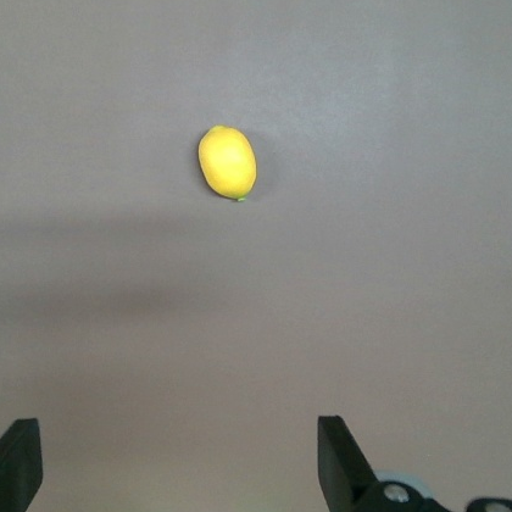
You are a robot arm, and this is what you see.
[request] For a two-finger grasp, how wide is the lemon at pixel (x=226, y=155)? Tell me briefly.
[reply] 2.5 inches, roughly.
